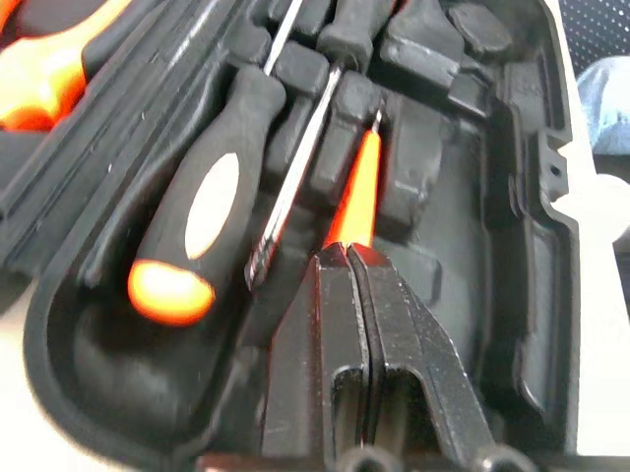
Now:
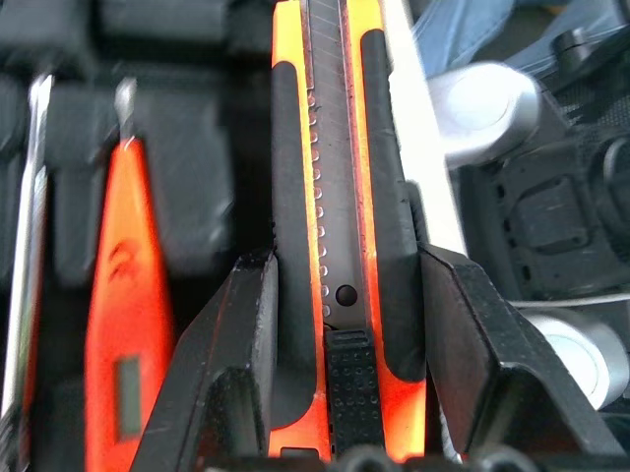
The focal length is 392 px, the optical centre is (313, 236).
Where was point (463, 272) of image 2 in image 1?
on the gripper
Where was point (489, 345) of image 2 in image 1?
on the gripper
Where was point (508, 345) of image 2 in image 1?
on the gripper
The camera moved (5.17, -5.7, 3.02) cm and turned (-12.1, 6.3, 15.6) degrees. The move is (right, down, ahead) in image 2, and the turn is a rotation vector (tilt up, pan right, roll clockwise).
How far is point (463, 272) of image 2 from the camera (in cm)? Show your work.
Match in image 1: it moves with the camera, so can't triangulate
Depth by eye ≈ 7.8 cm
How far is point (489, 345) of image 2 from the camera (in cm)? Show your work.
Match in image 1: it moves with the camera, so can't triangulate
Depth by eye ≈ 6.2 cm
